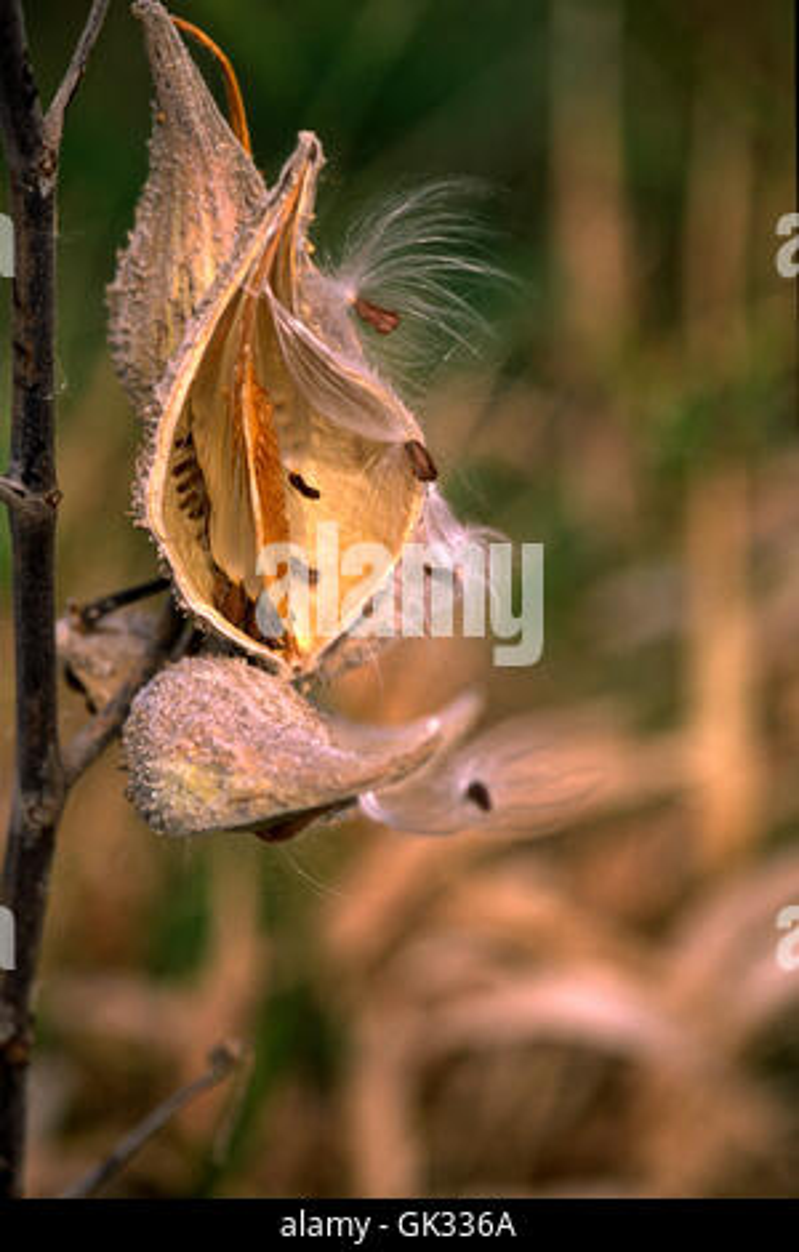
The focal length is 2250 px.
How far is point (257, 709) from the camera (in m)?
0.511
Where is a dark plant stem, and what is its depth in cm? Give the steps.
Location: (158, 1122)
Opposite edges: (62, 1197), (238, 1048)
Span in the image = sqrt((238 - 62)^2 + (1197 - 1048)^2) = 231 px
Actual span: about 6.5 cm
Distance from the camera = focal length * actual span / span in the image = 2250 * 6.5 / 231 = 63.3 cm
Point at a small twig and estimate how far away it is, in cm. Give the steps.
Location: (121, 701)
Opposite edges: (65, 779), (179, 616)
Span in the image = sqrt((179 - 65)^2 + (779 - 616)^2) = 199 px
Actual span: about 5.0 cm
Distance from the camera = focal length * actual span / span in the image = 2250 * 5.0 / 199 = 56.5 cm
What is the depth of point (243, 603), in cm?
54.6
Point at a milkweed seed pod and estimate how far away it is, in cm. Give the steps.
Location: (259, 752)
Opposite edges: (126, 749), (446, 749)
Span in the image = 446 - 126 = 320 px
Actual span: about 7.1 cm
Distance from the camera = focal length * actual span / span in the image = 2250 * 7.1 / 320 = 49.9 cm
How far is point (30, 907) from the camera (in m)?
0.571
